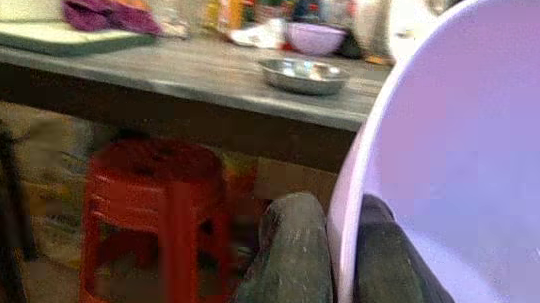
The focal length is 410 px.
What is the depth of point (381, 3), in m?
1.056
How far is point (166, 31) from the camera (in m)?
0.940
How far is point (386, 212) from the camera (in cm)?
7.8
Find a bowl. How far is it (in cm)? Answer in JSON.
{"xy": [313, 39], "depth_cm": 99.0}
